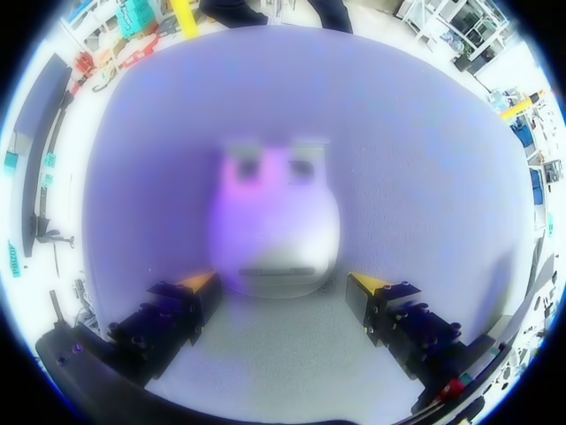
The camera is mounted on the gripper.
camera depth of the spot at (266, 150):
10.2 centimeters.
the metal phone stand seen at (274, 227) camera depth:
9.8 centimeters.
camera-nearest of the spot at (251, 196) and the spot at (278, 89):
The spot at (251, 196).
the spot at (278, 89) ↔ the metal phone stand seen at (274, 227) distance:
10.7 centimeters.
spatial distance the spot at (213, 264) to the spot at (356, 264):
9.5 centimeters.
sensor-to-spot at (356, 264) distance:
11.7 centimeters.
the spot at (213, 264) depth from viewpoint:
11.1 centimeters.
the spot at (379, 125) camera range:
12.9 centimeters.
